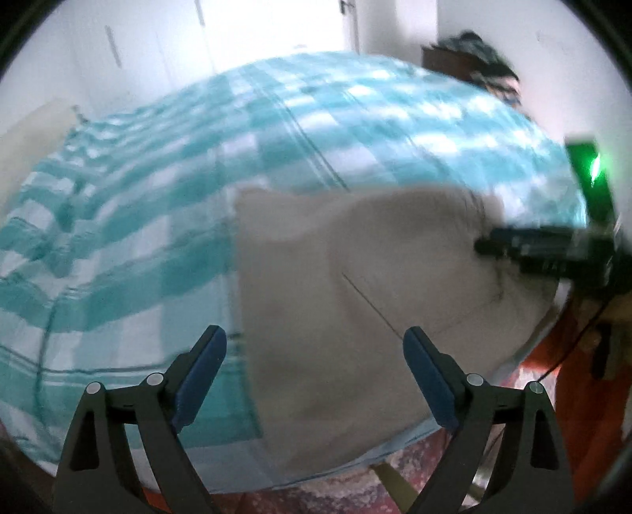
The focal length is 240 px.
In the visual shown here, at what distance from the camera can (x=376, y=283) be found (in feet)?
0.587

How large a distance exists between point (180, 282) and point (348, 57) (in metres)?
1.309

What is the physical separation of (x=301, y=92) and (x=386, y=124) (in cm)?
32.3

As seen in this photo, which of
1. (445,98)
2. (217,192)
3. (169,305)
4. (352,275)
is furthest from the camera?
(445,98)

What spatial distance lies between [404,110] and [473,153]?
212mm

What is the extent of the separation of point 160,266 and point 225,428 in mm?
232

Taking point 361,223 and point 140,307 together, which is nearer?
point 361,223

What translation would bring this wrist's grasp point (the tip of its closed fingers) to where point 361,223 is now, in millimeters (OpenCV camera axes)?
(40, -66, 69)

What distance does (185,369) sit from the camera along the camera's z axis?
0.072 m

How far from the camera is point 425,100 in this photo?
51.1cm

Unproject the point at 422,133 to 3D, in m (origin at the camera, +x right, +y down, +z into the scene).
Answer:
(0.213, -0.249, 0.398)

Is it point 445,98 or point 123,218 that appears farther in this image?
point 445,98

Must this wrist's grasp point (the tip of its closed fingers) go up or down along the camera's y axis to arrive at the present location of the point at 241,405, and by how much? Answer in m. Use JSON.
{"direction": "down", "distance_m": 0.079}

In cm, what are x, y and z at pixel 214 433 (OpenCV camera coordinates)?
(-8.0, 14.0, 14.9)

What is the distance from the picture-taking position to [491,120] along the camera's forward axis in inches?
16.99

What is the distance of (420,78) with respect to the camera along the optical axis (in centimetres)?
63.9

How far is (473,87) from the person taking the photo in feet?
1.721

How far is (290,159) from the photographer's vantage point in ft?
1.242

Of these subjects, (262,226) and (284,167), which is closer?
(262,226)

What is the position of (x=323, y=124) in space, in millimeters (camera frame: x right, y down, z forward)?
(20, -276, 440)

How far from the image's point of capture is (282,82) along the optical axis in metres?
0.701

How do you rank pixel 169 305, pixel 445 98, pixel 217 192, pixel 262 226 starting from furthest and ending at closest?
pixel 445 98 > pixel 217 192 > pixel 169 305 > pixel 262 226

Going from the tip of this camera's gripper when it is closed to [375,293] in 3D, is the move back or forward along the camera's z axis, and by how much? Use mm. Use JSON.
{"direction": "forward", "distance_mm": 44}

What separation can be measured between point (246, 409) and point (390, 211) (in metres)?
0.204

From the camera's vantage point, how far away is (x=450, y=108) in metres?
0.477

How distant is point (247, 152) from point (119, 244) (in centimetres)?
29.4

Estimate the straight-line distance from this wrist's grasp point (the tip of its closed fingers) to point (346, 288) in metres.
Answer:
0.055
